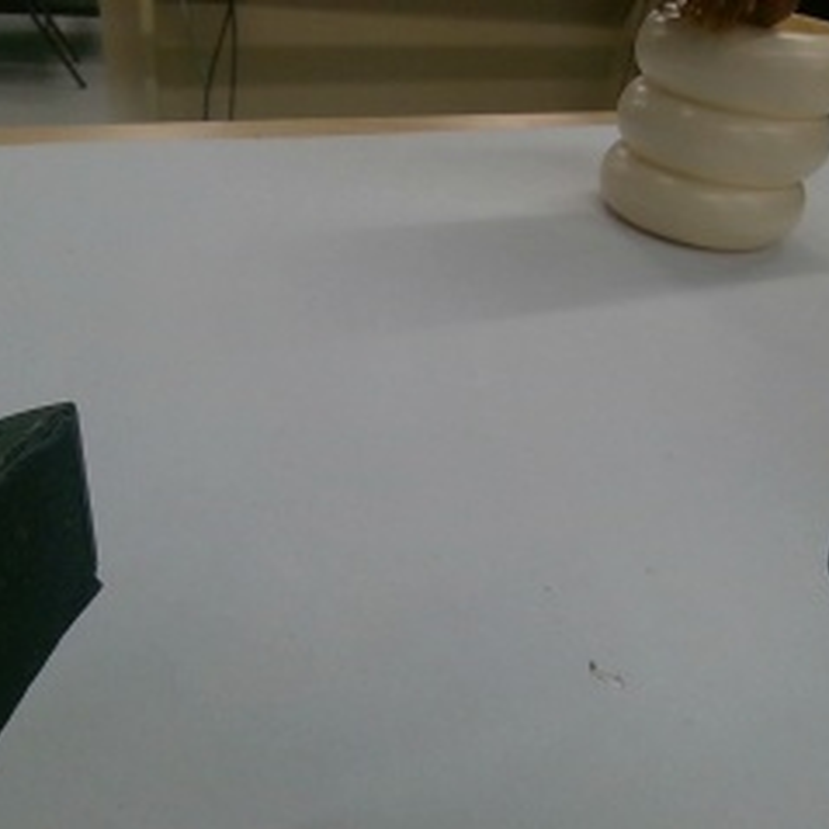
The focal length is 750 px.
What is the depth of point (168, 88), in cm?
148.6
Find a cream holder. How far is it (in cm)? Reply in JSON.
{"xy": [737, 95], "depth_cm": 32.7}
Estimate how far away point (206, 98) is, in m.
1.523
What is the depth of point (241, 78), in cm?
152.2
